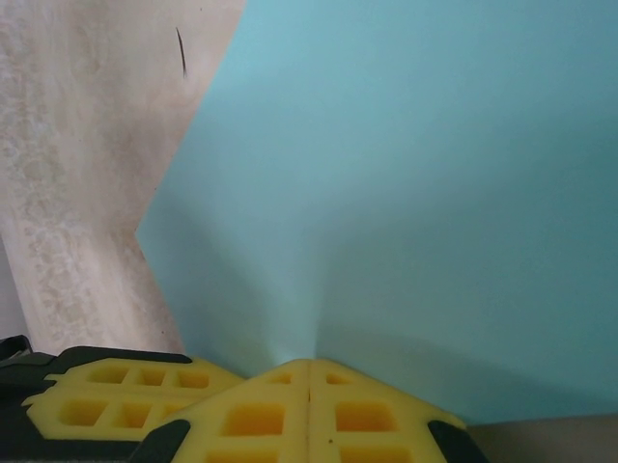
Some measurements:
the point at (112, 306) vs the point at (468, 198) depth delta (cm) = 15
the point at (48, 117) vs the point at (336, 57) depth delta (cm) = 14
the point at (89, 351) vs the point at (288, 14) depth delta (cm) = 4
the point at (303, 102) depth estimate (cm) = 8
